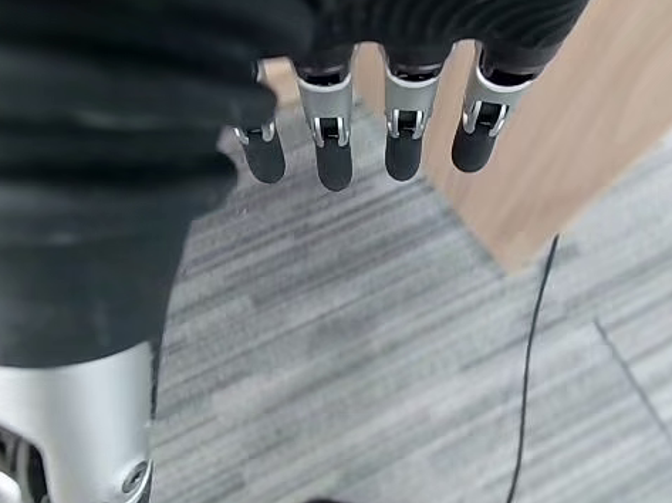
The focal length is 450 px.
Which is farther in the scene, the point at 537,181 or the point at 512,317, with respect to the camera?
the point at 512,317

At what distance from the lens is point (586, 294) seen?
644 mm

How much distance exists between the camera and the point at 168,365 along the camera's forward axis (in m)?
0.598

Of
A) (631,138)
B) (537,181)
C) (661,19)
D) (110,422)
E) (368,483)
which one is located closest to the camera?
(110,422)

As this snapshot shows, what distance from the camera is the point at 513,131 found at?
465 mm

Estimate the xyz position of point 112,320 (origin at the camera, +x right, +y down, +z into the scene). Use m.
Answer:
(-0.033, 0.010, 0.065)

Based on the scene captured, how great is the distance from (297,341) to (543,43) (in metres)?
0.550

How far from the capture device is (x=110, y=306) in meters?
0.062

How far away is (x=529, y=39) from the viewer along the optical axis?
9.4 centimetres

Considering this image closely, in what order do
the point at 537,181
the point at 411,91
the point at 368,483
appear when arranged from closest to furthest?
the point at 411,91
the point at 537,181
the point at 368,483

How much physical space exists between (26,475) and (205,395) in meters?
0.542

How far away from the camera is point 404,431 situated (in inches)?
22.93

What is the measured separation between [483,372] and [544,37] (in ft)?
1.886

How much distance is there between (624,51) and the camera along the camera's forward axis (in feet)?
1.086

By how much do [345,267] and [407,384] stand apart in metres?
0.181

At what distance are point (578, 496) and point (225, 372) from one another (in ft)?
1.578

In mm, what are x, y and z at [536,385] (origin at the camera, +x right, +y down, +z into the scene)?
(267, 180, 605)

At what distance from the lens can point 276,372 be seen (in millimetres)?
599

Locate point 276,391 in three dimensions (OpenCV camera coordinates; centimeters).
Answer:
(-8.1, 18.9, 59.2)

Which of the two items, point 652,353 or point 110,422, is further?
point 652,353

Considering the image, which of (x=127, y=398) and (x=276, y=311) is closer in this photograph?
(x=127, y=398)

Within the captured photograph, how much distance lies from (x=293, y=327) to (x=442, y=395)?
8.68 inches

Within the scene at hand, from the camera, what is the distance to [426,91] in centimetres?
15.1
